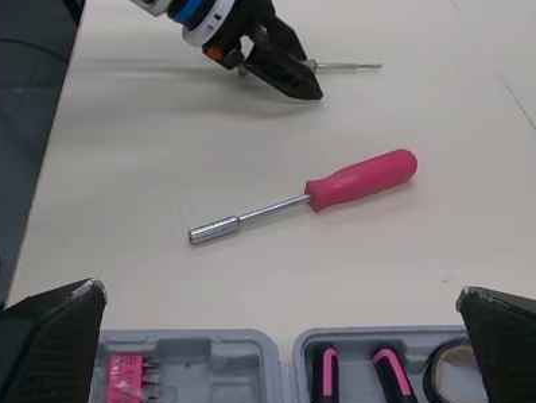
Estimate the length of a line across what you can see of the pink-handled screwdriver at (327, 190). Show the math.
True size ≈ 16.8 cm
Endpoints: (189, 237), (416, 161)
Size in pixels = √((416 − 189)² + (237 − 161)²) = 239 px
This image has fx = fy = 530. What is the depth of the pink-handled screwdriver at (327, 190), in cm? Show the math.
Depth = focal length × true size ÷ size in pixels = 530 × 16.8 ÷ 239 = 37.3 cm
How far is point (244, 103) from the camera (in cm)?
43.0
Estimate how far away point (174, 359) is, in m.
0.27
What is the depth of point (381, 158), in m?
0.36
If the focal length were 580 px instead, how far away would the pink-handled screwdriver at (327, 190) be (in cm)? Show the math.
Depth = focal length × true size ÷ size in pixels = 580 × 16.8 ÷ 239 = 40.8 cm
